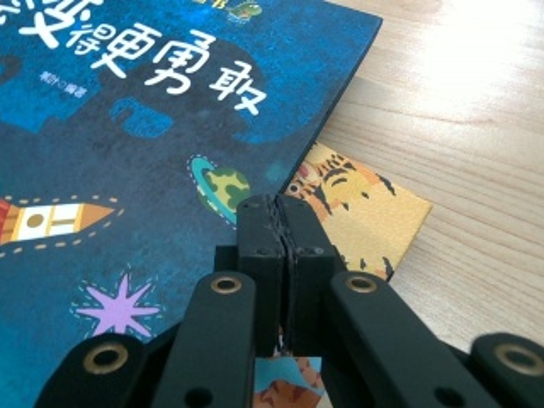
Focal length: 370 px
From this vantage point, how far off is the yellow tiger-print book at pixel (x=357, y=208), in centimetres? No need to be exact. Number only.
12

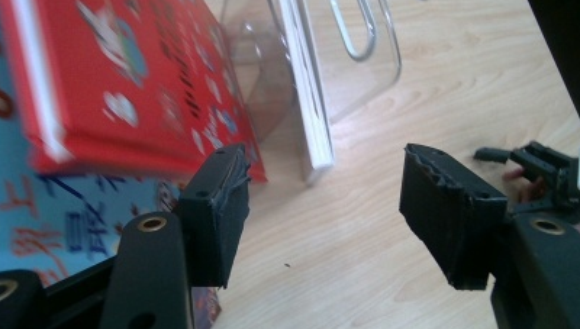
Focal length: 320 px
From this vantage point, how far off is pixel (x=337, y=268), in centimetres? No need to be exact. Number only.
34

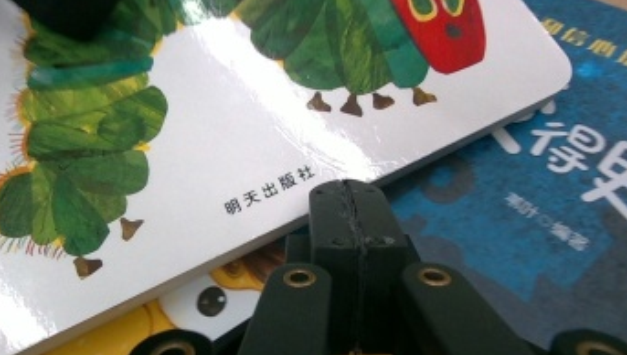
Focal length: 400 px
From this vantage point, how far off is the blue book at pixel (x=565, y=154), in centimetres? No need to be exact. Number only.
12

